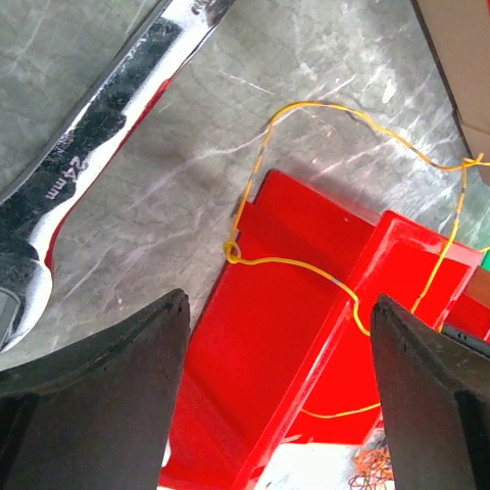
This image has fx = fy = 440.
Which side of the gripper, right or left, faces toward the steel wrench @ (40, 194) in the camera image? Left.
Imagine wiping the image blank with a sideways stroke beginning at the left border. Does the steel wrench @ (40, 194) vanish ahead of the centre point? Yes.
